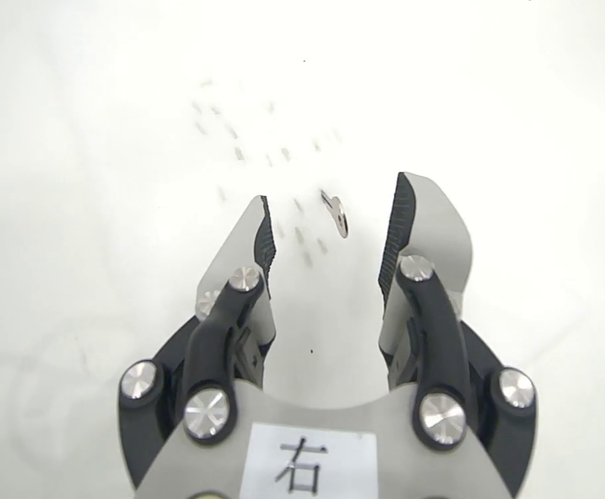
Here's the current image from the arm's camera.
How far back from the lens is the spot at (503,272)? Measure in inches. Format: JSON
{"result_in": 16.8}

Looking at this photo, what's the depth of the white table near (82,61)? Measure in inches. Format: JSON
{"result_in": 17.7}

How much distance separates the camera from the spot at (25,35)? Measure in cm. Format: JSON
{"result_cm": 45.3}

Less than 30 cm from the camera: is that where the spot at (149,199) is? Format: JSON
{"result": false}

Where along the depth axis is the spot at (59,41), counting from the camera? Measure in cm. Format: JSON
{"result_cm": 45.3}

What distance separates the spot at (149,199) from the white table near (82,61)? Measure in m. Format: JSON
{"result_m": 0.268}

